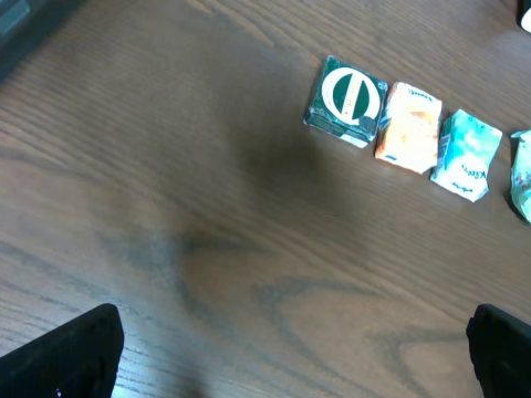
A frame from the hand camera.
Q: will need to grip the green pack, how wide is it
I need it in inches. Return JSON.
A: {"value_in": 2.4}
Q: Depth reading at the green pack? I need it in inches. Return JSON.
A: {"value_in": 12.4}
